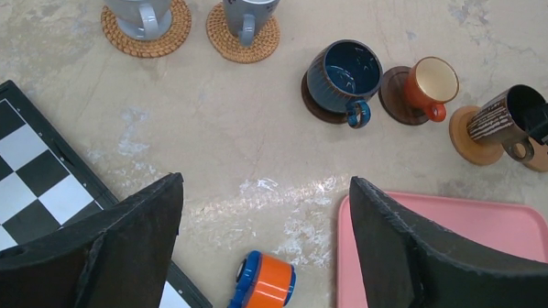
Coming at the orange cup @ (x=431, y=86) from the side nearest the gripper: is that from the right or left in the image?
A. left
B. right
A. left
Is the orange cup @ (x=431, y=86) lost if only the left half of the frame is kept?
A. yes
B. no
A. yes
Gripper's leading side when heading for the navy cup @ (x=345, y=74), camera view: left or right?
A. left
B. right
B. right
